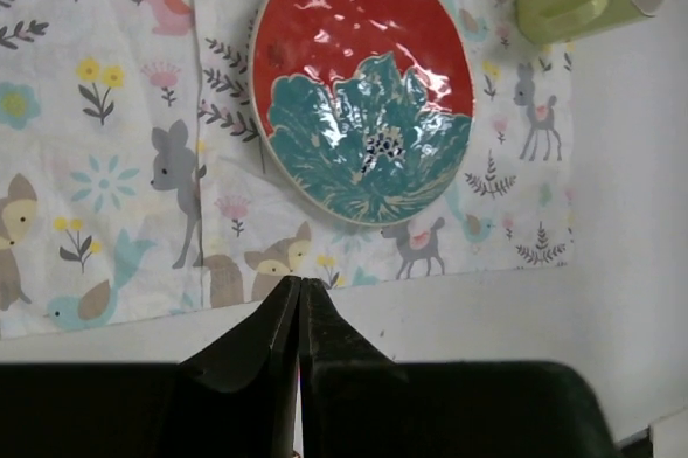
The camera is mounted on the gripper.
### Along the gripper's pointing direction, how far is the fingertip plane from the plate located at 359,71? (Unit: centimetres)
25.7

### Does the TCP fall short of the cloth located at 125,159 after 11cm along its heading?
Yes.

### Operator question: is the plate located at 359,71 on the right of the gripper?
Yes.

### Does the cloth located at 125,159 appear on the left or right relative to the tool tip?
left

